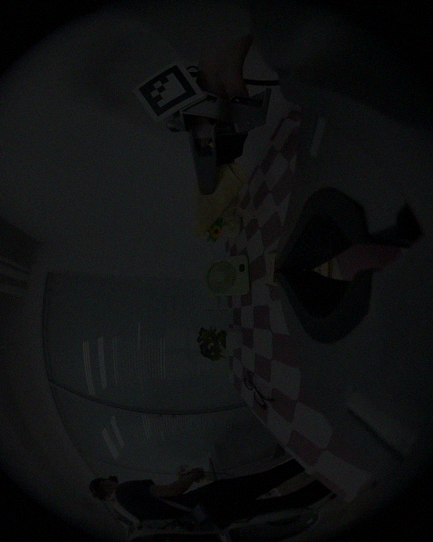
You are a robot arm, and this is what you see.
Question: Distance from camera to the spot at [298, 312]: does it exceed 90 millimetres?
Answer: Nope.

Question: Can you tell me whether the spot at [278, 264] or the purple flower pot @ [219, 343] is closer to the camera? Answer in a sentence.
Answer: I'd say the spot at [278, 264].

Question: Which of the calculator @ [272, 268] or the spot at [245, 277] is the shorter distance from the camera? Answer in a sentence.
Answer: The nearer one is the calculator @ [272, 268].

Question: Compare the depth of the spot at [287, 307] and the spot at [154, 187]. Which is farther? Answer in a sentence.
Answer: I think the spot at [154, 187].

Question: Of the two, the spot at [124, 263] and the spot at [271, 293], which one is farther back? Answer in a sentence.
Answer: The spot at [124, 263] sits farther back.

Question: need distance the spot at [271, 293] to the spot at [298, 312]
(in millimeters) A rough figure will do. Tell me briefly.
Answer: Looks like 237 millimetres.

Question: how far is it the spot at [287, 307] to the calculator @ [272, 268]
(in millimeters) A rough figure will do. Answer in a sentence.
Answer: It's about 196 millimetres.

